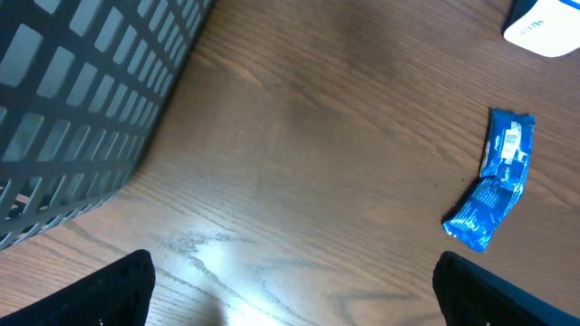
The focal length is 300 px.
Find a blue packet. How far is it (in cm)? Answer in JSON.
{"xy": [496, 194], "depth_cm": 36.6}
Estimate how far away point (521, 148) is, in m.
0.36
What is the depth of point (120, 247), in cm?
35.0
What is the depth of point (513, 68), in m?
0.40
